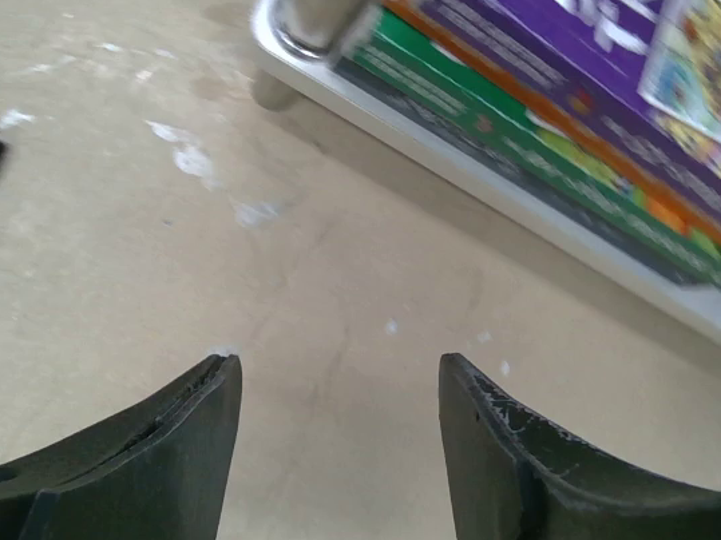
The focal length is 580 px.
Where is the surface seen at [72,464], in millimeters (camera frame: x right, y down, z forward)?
(-39, 26, 77)

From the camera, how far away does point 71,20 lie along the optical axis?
249mm

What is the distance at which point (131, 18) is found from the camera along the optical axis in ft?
0.846

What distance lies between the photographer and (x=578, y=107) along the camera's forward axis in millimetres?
162

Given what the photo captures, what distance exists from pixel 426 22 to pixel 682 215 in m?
0.117

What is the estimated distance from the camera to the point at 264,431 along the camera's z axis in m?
0.266

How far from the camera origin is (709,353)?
36.8 cm

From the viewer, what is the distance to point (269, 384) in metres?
0.268

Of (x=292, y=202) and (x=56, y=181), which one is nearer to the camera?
(x=56, y=181)

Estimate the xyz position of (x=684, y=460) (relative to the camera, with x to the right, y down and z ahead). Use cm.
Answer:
(20.3, 12.0, 35.5)

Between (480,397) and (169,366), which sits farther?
(169,366)

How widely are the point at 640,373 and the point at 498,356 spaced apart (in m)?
0.103

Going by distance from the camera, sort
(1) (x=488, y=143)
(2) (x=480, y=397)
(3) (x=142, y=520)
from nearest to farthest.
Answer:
(3) (x=142, y=520), (2) (x=480, y=397), (1) (x=488, y=143)

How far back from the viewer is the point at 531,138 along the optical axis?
0.650 ft

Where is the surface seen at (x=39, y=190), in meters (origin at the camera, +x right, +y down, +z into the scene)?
(-0.134, -0.033, 0.240)

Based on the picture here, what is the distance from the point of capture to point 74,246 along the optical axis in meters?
0.243

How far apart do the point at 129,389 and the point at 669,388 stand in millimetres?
313

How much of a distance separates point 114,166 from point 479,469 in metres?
0.215

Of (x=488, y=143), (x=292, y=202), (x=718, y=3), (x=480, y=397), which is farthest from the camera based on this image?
(x=292, y=202)

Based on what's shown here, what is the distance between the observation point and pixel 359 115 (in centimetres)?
23.0

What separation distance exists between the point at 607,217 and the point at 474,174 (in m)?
0.057

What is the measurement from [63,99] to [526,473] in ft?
0.814

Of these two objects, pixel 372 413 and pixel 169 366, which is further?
pixel 372 413
